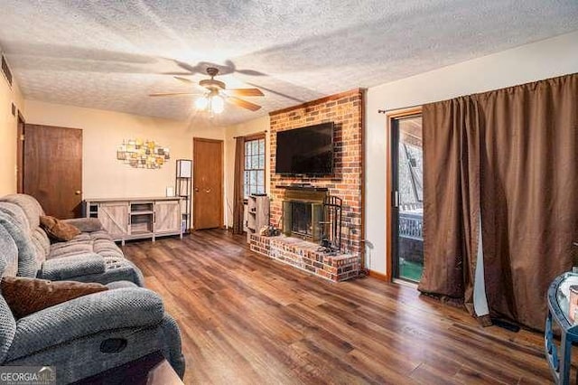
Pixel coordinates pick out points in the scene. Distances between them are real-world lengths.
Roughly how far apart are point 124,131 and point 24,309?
5.10m

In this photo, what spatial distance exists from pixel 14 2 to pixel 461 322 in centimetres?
422

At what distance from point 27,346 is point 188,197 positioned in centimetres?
557

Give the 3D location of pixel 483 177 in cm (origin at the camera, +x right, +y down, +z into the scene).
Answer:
(182, -14, 280)

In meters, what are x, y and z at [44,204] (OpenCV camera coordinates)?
(-4.07, 0.20, 5.01)

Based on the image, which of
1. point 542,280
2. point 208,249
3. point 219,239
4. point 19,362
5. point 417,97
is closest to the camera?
point 19,362

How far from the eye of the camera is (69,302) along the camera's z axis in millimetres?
1342

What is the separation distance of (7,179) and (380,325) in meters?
4.28

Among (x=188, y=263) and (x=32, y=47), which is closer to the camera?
(x=32, y=47)

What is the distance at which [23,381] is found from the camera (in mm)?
1078

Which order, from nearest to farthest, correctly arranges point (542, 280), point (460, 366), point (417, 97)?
point (460, 366), point (542, 280), point (417, 97)

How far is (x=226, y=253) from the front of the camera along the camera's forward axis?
4863 millimetres

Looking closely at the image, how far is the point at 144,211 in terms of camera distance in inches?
225

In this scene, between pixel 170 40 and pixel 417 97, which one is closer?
pixel 170 40

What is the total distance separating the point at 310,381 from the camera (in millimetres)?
1832

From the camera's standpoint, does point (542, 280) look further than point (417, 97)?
No

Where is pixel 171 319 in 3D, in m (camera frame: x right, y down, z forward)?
(-0.60, 0.64, 1.52)

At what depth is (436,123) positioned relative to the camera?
10.2 feet

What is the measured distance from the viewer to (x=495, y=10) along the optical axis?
210 centimetres

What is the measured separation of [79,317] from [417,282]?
3.35 m

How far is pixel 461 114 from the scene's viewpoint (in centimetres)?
290

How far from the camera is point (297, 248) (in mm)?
4145

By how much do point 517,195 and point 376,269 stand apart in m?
1.78
